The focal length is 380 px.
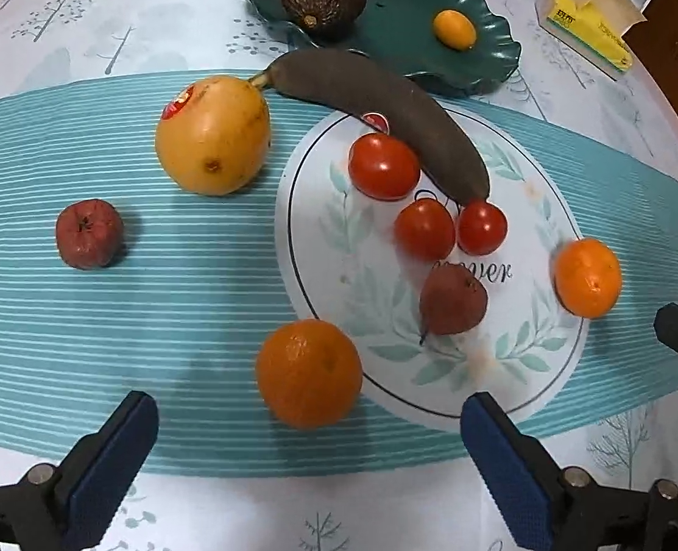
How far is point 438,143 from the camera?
0.184m

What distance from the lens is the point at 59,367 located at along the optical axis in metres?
0.129

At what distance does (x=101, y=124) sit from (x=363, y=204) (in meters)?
0.161

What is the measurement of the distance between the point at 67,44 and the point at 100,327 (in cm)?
24.4

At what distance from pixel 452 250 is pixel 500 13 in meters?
0.363

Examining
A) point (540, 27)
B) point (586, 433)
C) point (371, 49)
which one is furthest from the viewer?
point (540, 27)

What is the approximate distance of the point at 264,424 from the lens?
0.471ft

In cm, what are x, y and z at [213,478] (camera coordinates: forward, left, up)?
(13.1, 5.0, -8.3)

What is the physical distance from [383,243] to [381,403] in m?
0.077

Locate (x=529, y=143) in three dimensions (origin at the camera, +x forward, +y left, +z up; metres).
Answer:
(0.244, -0.145, 0.099)

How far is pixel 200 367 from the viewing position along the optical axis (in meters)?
0.146

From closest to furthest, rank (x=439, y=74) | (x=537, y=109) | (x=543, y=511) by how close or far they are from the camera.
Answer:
(x=543, y=511) < (x=439, y=74) < (x=537, y=109)

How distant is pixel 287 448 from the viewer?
14.2 cm

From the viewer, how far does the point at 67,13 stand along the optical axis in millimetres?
212

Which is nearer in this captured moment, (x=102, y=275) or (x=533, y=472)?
(x=533, y=472)

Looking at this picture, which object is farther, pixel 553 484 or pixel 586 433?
pixel 586 433

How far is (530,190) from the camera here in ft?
0.738

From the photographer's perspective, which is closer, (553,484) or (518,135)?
(553,484)

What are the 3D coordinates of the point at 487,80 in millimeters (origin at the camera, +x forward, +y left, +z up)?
(219, -105, 134)

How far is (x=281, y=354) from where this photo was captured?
0.124 m

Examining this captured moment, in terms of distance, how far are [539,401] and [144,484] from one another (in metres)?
0.197

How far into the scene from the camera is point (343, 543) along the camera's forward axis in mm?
131

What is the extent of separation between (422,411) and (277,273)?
0.091 metres
